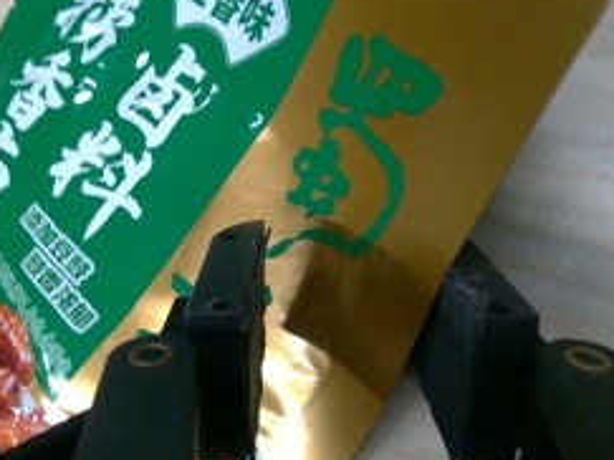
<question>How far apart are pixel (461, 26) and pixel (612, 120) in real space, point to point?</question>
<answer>roughly 3.3 cm</answer>
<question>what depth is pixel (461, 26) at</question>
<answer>Looks like 9.6 cm.</answer>
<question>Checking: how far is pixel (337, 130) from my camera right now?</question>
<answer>Somewhere near 10.7 cm.</answer>
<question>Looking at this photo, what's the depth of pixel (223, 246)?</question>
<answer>Its depth is about 8.6 cm.</answer>
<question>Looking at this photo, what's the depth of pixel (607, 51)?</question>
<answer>Around 10.4 cm.</answer>
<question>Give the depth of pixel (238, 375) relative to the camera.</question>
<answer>The camera is 7.1 cm from pixel (238, 375).</answer>
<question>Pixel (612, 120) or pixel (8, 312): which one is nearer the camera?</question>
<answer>Pixel (612, 120) is closer.</answer>
